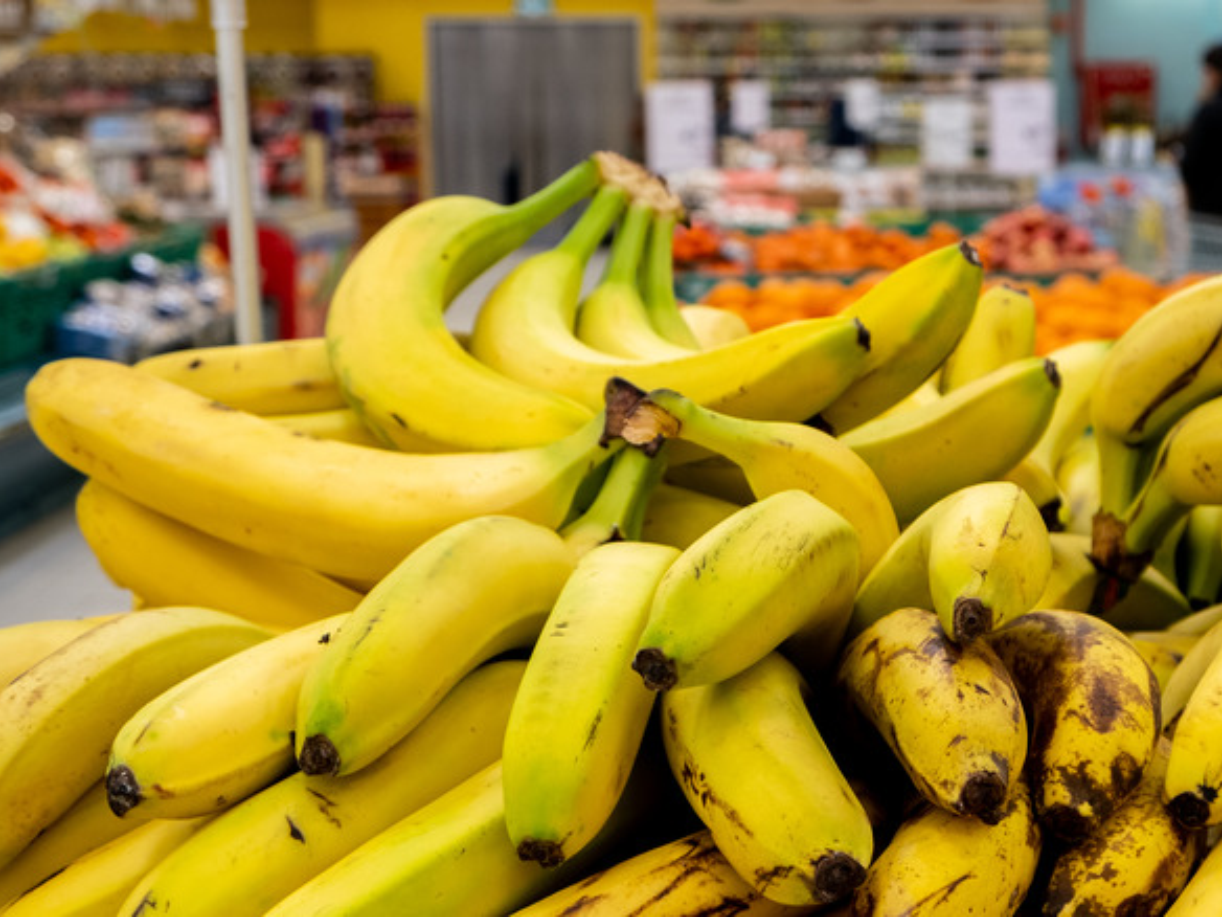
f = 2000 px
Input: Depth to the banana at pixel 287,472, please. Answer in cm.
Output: 68.8 centimetres
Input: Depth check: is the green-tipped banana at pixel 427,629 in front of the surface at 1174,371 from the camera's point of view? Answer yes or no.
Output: yes
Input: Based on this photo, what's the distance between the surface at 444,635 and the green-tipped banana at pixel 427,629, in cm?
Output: 0.6 centimetres
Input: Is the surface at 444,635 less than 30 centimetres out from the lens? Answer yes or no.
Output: no
